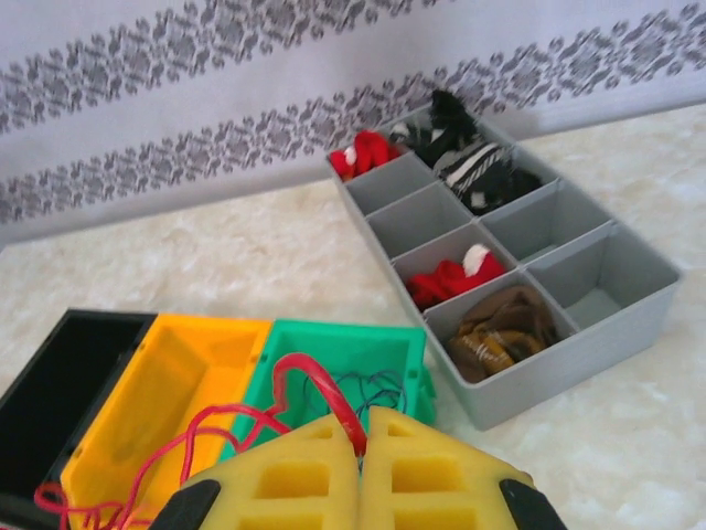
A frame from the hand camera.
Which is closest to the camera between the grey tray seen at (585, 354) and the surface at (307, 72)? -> grey tray seen at (585, 354)
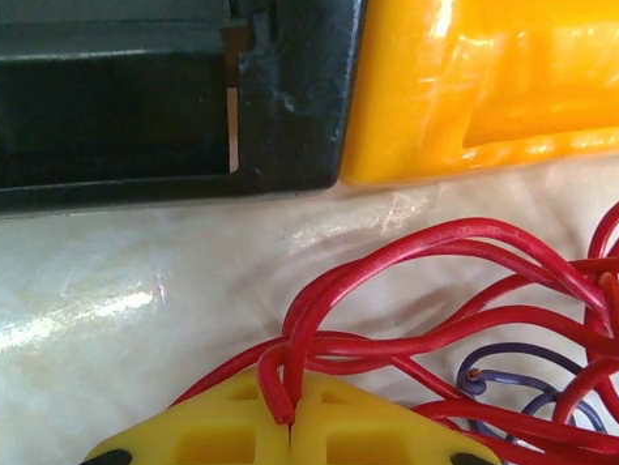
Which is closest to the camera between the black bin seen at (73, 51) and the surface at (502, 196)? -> black bin seen at (73, 51)
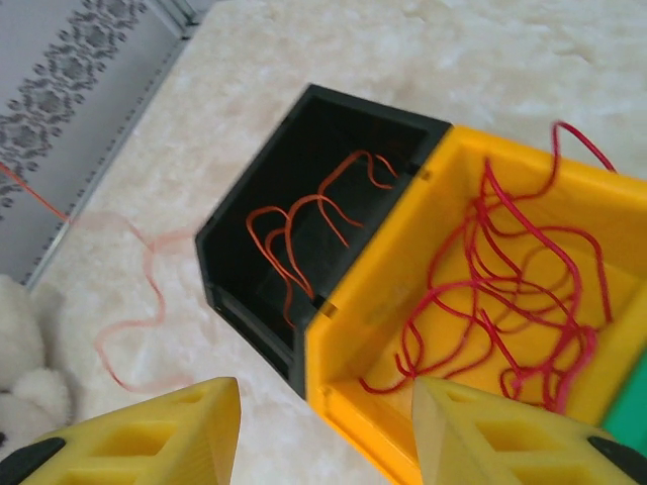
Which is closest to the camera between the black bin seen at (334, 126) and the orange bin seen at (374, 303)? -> orange bin
